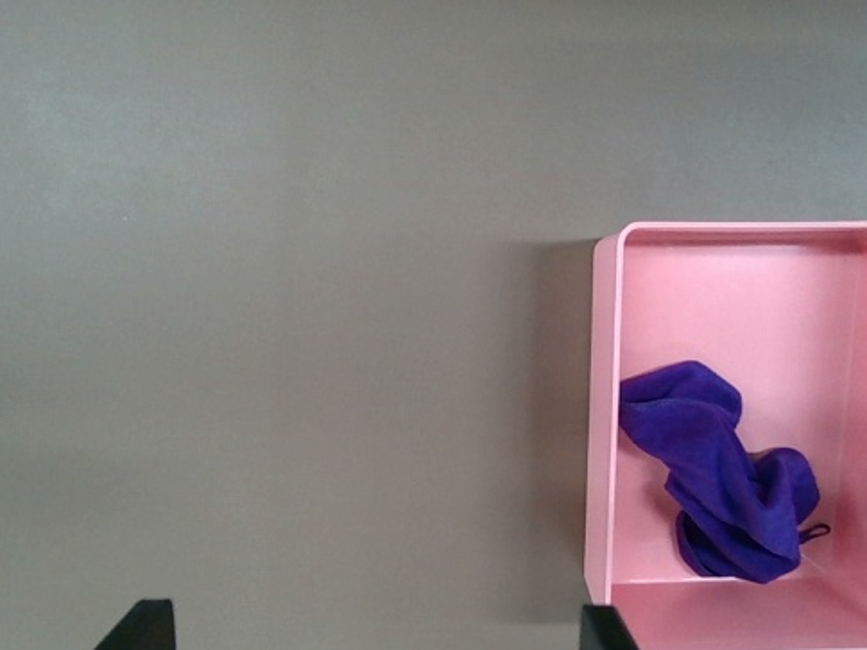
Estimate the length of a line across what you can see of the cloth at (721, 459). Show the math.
Real size ≈ 19.5 cm
Opposite edges: (676, 363), (777, 577)
Size in the image = √((777 - 676)² + (577 - 363)²) = 237 px
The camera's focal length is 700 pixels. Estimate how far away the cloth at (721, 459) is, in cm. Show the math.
Depth = focal length × real size / size in the image = 700 × 19.5 / 237 = 57.6 cm
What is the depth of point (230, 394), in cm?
57.4
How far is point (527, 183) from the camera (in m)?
0.550
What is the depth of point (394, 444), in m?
0.585
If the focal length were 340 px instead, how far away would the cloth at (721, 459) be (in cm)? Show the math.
Depth = focal length × real size / size in the image = 340 × 19.5 / 237 = 28.0 cm
